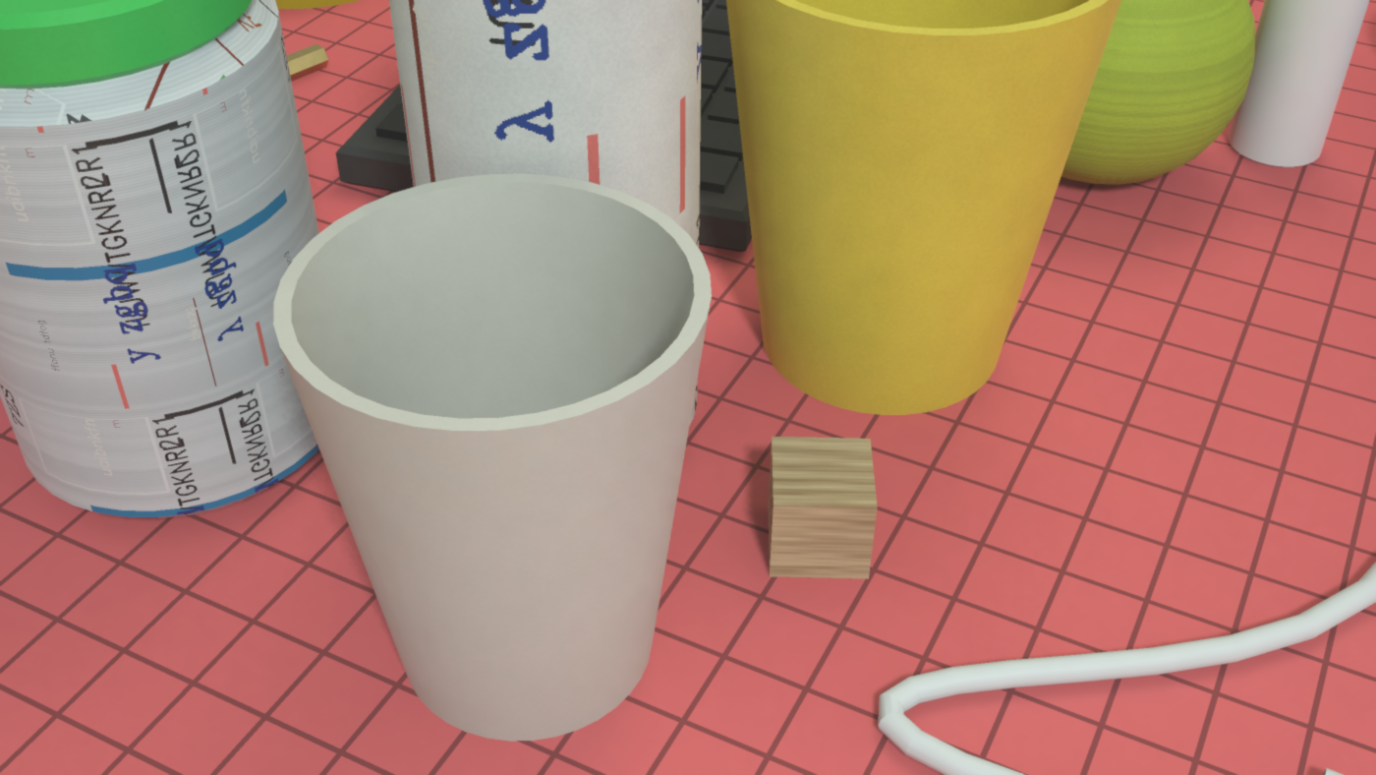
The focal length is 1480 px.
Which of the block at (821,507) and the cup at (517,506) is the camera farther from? In terms of distance to the camera, between the block at (821,507) and the cup at (517,506) the larger belongs to the block.
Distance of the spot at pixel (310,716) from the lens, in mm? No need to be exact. Relative to the camera, the spot at pixel (310,716) sits at a depth of 304 millimetres.
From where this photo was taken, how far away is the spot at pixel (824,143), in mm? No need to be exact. The distance between the camera and the spot at pixel (824,143) comes out to 324 millimetres.
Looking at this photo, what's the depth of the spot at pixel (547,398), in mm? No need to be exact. The range from the camera to the spot at pixel (547,398) is 314 millimetres.
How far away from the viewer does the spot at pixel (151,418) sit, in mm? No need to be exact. In camera coordinates, the spot at pixel (151,418) has a depth of 322 millimetres.
